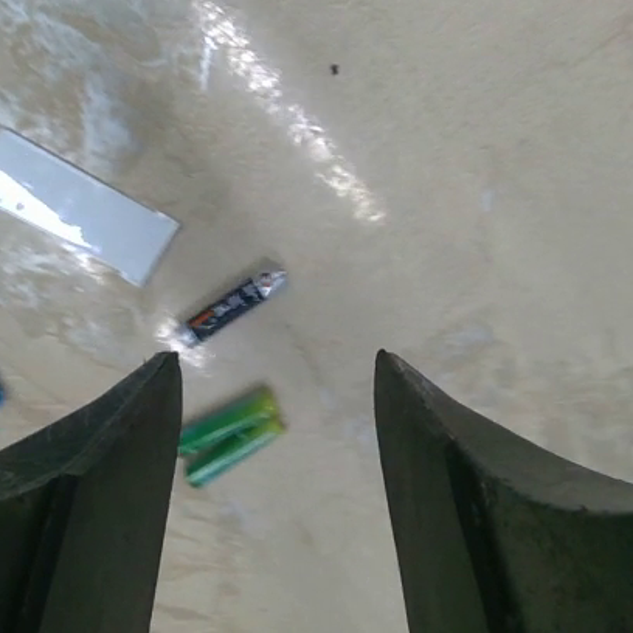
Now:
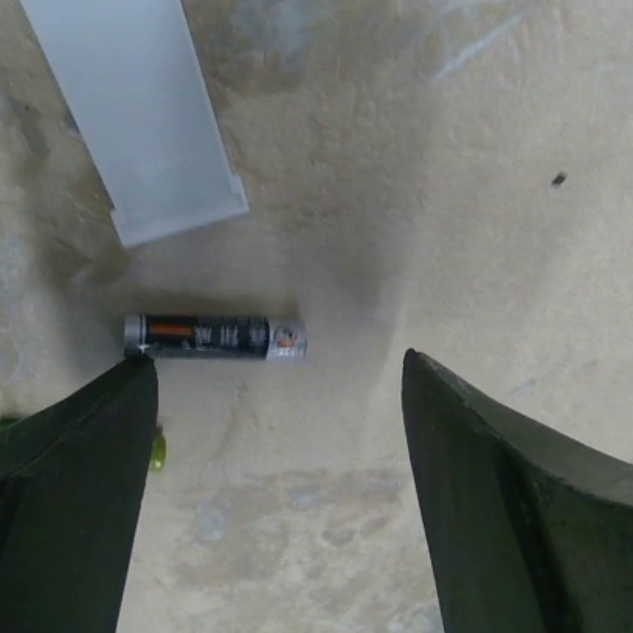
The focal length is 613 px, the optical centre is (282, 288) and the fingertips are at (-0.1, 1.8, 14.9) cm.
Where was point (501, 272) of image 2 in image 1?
[369, 141]
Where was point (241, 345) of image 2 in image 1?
[245, 300]
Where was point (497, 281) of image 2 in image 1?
[373, 149]
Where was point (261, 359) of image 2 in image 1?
[264, 300]
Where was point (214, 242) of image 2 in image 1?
[183, 252]
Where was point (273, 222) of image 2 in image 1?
[202, 219]
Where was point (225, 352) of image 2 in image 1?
[240, 310]
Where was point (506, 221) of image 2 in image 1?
[332, 115]
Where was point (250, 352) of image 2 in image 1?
[253, 301]
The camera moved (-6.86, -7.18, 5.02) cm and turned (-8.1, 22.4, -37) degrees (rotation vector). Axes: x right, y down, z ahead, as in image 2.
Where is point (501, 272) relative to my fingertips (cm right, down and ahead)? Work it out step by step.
Same point in image 1: (369, 141)
Lens distortion: small
Corrected for the turn = (369, 141) rotated by (8.1, -22.4, 37) degrees = (244, 62)
Disparity in x = 244 - 501 = -257 px
Pixels from centre = 244 - 282 = -38 px
Depth = (focal length × move right - pixels from centre × move ahead) / disparity = (613 × (-6.86) - (-38) × 5.02) / (-257) = (-4205.18 - (-190.76)) / (-257) = -4014.42 / (-257) = 15.6 cm
Right of the camera = (x - centre x) × depth / focal length = (501 - 282) × 15.6 / 613 = 5.6 cm
Down from the camera = (y - centre y) × depth / focal length = (272 - 288) × 15.6 / 613 = -0.4 cm
Offset = (right, down, depth) - fingertips = (5.6, -0.4, 15.6) - (-0.1, 1.8, 14.9) = (5.7, -2.2, 0.7) cm
If I closed now, would that point be between the fingertips? no
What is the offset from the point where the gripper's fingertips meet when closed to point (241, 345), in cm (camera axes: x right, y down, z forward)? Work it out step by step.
Same point in image 1: (245, 300)
Lens distortion: small
Corrected for the turn = (245, 300) rotated by (8.1, -22.4, 37) degrees = (31, 105)
Disparity in y = 105 - 345 = -240 px
Pixels from centre = 105 - 288 = -183 px
Depth = (focal length × move down - pixels from centre × move ahead) / disparity = (613 × (-7.18) - (-183) × 5.02) / (-240) = (-4401.34 - (-918.66)) / (-240) = -3482.68 / (-240) = 14.5 cm
Right of the camera = (x - centre x) × depth / focal length = (241 - 282) × 14.5 / 613 = -1.0 cm
Down from the camera = (y - centre y) × depth / focal length = (345 - 288) × 14.5 / 613 = 1.3 cm
Offset = (right, down, depth) - fingertips = (-1.0, 1.3, 14.5) - (-0.1, 1.8, 14.9) = (-0.9, -0.5, -0.4) cm
If I closed now, would that point be between the fingertips? yes
